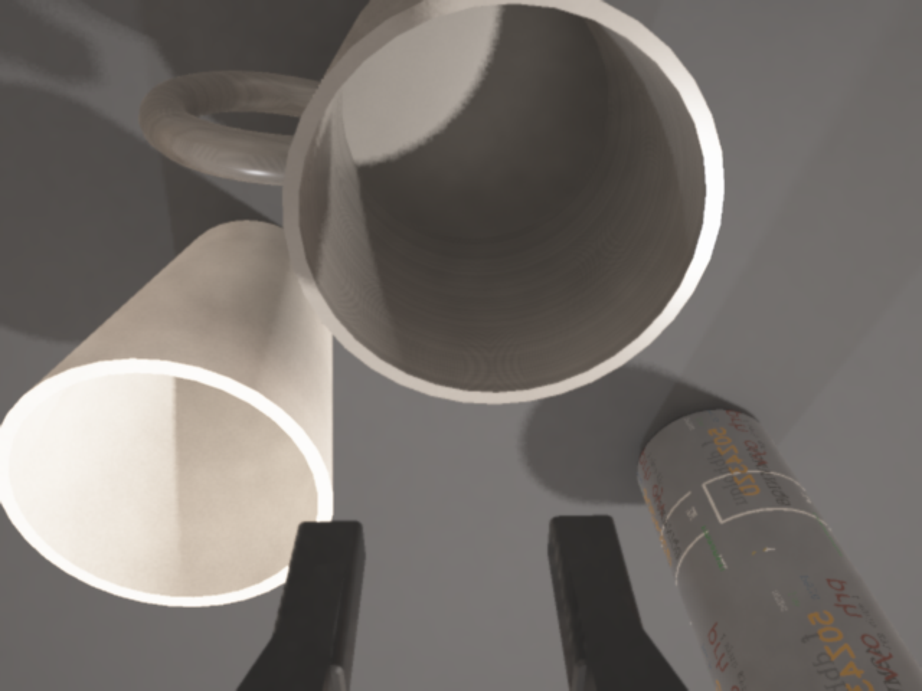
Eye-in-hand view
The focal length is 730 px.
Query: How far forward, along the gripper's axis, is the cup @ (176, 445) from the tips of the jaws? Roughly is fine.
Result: 8 cm
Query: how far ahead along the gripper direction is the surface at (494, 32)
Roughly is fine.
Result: 14 cm
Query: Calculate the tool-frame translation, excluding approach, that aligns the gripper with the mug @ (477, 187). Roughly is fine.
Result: Right by 1 cm; up by 1 cm
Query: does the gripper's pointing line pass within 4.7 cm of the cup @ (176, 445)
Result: No
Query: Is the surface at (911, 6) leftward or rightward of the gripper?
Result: Right
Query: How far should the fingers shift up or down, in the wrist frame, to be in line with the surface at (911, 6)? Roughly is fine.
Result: Up by 6 cm
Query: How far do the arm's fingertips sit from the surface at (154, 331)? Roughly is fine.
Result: 8 cm
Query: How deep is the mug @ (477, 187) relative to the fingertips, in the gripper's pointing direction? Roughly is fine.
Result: 14 cm
